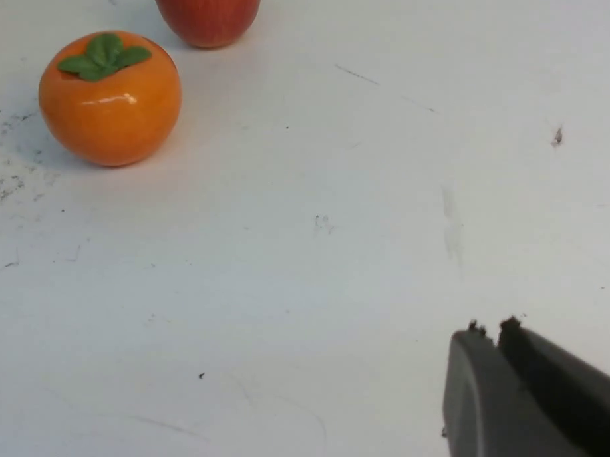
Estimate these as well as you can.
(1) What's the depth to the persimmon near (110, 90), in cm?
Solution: 33.3 cm
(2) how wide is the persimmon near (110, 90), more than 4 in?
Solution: Nope
